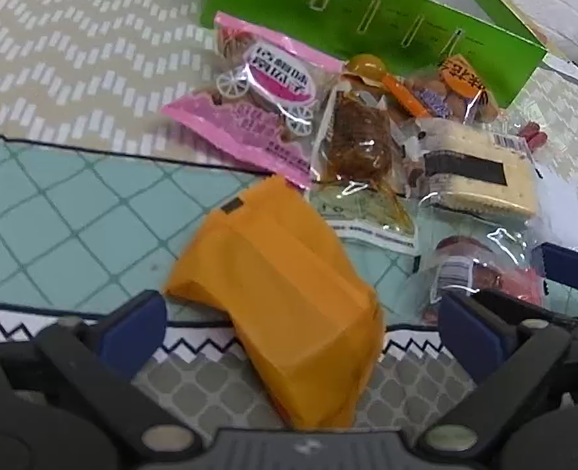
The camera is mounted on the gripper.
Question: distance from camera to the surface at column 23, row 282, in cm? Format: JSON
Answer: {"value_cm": 15.9}

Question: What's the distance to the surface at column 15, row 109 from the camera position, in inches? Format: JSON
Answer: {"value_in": 8.0}

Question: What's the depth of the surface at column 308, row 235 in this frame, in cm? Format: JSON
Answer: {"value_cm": 18.2}

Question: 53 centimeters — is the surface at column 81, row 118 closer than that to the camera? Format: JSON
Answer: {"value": true}

